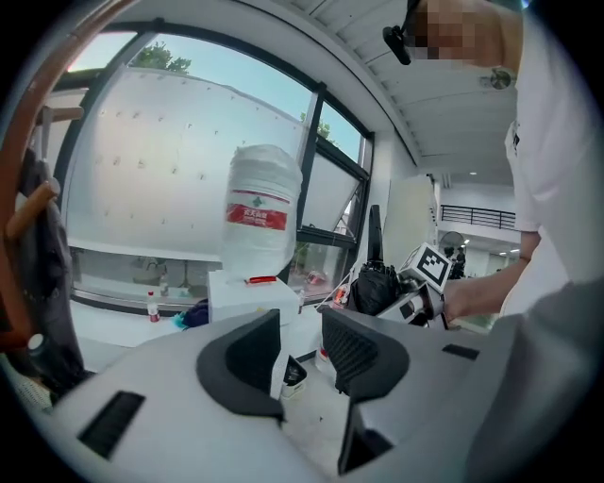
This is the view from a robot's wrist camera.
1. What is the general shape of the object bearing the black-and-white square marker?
Roughly a cube
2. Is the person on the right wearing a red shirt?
No, the person's shirt is white.
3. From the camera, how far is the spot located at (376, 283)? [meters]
0.205
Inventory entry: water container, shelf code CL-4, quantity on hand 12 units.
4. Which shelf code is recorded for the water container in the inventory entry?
The recorded shelf code is CL-4.
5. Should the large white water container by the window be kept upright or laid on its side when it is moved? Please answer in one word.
Upright
